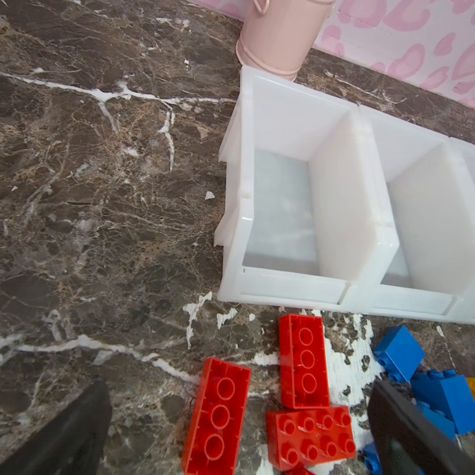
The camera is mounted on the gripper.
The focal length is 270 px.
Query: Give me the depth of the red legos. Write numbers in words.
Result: Twenty-two centimetres.
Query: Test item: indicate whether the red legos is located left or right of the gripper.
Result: Right.
